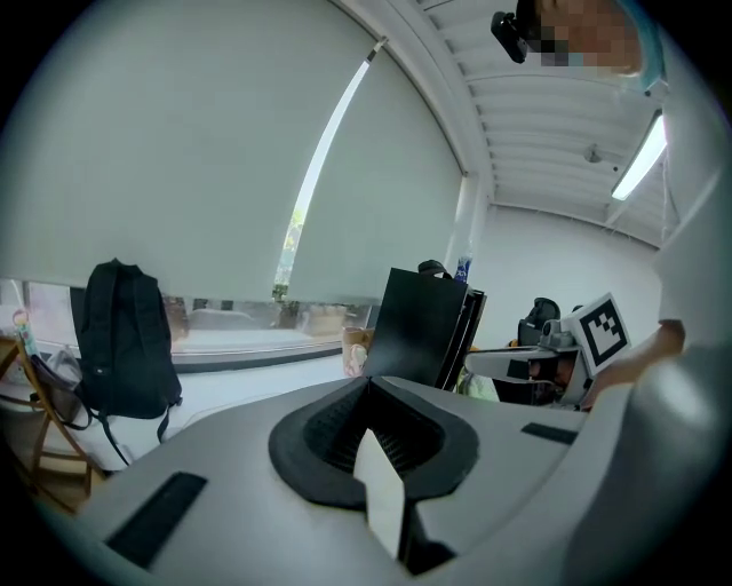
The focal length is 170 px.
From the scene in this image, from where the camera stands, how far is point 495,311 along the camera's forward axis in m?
2.50

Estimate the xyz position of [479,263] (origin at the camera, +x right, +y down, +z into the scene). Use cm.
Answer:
(195.8, -48.3, 267.4)

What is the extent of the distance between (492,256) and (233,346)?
11.523 ft

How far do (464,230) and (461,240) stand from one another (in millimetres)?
144

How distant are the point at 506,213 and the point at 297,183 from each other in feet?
11.31

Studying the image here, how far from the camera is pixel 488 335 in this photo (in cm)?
252.2

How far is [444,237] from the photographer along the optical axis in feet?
6.01

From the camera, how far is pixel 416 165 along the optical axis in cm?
114.2

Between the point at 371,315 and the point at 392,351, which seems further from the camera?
the point at 371,315

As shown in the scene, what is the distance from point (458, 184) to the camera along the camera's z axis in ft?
6.01

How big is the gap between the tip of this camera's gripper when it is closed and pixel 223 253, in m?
0.71

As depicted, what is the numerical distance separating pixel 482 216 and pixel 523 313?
5.609 feet

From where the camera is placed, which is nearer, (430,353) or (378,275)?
(430,353)

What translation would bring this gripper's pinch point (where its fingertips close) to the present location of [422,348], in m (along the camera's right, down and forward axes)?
(0.226, 0.188, 0.580)

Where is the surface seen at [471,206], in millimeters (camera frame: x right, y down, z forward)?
(1344, -1094, 1890)

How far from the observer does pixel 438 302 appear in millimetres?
664

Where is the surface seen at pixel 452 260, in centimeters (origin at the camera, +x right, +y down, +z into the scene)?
(105.5, -38.7, 199.5)

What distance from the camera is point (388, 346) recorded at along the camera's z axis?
2.599 ft

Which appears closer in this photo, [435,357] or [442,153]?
[435,357]

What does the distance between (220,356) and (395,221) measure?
129.5cm

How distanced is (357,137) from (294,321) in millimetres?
1223

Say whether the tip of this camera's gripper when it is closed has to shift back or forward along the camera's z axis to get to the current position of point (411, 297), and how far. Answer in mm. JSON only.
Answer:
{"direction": "forward", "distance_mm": 628}

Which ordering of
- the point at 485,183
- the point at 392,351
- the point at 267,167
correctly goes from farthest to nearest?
the point at 485,183 → the point at 392,351 → the point at 267,167

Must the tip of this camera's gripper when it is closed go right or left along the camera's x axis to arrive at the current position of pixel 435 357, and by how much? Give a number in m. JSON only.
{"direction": "right", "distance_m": 0.270}

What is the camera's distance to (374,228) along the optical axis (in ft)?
3.30

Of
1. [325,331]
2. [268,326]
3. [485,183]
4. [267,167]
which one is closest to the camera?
[267,167]

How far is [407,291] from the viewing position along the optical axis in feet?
2.46
